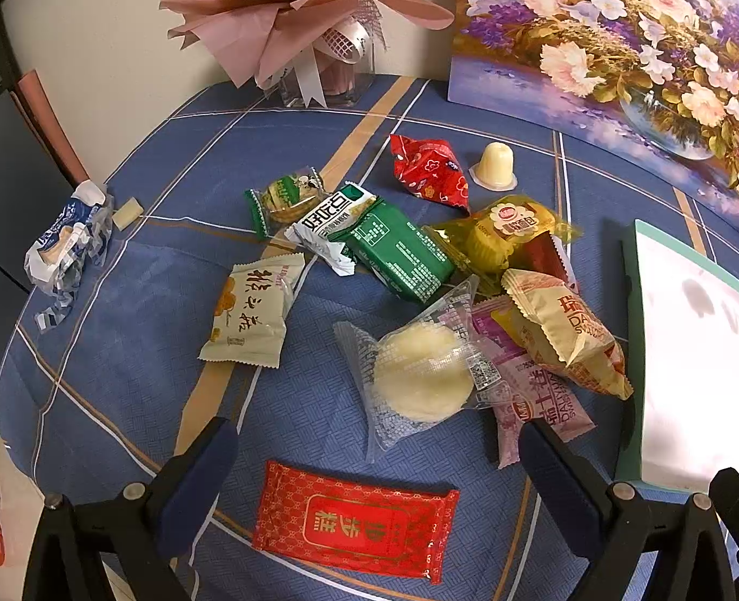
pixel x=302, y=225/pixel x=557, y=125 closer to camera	pixel x=302, y=225
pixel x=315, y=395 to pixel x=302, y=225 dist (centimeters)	12.7
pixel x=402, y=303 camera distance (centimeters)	23.3
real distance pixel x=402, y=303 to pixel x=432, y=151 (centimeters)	13.0
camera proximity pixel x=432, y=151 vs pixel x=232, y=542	pixel x=232, y=542
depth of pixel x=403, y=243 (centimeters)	21.9
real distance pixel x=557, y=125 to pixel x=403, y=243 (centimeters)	31.8
